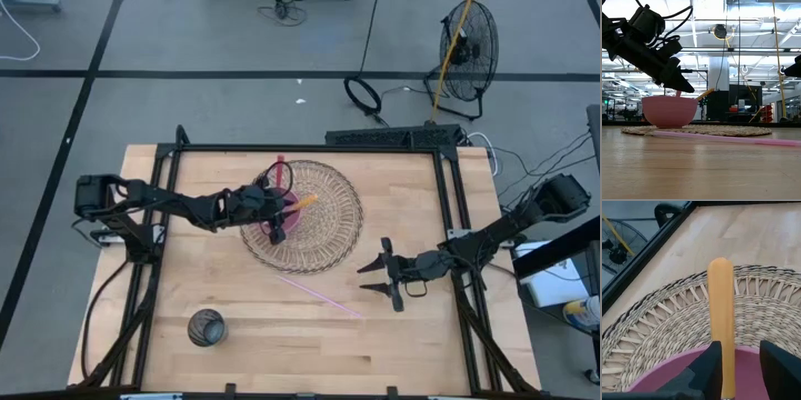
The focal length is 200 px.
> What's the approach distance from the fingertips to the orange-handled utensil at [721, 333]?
1.0cm.
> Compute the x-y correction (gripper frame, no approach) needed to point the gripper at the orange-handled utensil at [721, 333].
1.0cm left, 0.4cm up.
